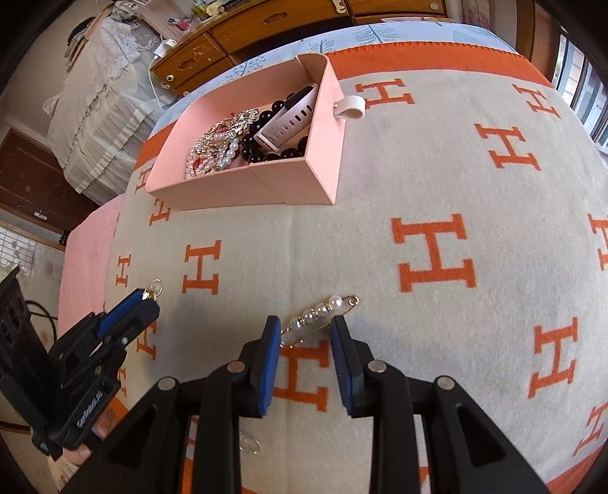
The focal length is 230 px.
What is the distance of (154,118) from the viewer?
31.12 inches

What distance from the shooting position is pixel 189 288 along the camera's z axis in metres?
0.18

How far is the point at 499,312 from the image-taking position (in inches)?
3.68

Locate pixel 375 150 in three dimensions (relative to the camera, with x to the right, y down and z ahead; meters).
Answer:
(0.050, -0.079, 0.146)

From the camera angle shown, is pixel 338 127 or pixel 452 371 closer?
pixel 452 371

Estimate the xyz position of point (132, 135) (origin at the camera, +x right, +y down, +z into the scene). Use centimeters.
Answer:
(-94.8, -69.3, 86.6)

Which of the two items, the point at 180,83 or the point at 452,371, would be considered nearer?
the point at 452,371

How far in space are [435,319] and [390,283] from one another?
33 millimetres

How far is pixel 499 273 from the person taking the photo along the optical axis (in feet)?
0.32

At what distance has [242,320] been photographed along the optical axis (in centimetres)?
15.4

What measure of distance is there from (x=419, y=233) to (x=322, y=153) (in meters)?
0.07

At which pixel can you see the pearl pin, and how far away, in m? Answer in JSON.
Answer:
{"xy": [319, 314], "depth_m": 0.133}

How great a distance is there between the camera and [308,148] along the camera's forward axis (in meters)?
0.10

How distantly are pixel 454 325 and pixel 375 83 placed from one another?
0.687ft

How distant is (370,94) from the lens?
16.1 centimetres

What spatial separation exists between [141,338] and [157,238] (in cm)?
11.4

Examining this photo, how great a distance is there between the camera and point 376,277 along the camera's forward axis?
12.7 cm

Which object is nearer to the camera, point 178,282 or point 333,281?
point 333,281
